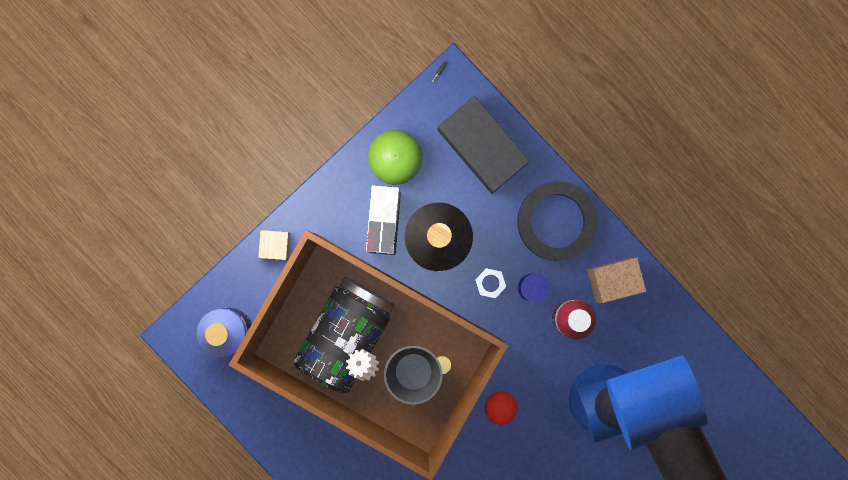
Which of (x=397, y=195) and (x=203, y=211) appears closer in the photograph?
(x=397, y=195)

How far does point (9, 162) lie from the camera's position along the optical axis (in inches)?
113.75

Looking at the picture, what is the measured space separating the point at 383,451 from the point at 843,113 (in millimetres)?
1268

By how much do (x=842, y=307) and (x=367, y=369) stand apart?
110.2 cm

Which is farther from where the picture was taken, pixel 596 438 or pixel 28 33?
pixel 28 33

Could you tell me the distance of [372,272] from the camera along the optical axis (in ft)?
6.75

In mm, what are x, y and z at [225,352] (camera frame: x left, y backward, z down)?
(268, -2160, 152)

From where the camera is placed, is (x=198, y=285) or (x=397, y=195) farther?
(x=198, y=285)

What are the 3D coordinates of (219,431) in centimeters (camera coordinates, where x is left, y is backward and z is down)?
(36.8, -287.9, 34.5)

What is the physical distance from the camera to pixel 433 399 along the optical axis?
89.37 inches

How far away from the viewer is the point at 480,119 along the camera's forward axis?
221.5 cm

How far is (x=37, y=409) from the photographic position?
2.88 metres

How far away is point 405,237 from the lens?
2.04 meters

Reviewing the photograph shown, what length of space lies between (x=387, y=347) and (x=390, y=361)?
73mm

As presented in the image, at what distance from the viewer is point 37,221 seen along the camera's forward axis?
2.89 metres

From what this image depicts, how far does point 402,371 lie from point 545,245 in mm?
270

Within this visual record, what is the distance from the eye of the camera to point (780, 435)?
227.2 cm

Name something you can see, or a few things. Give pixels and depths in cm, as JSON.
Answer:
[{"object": "bottle", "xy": [222, 331], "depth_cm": 212.4}, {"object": "box", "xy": [383, 220], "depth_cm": 211.2}]
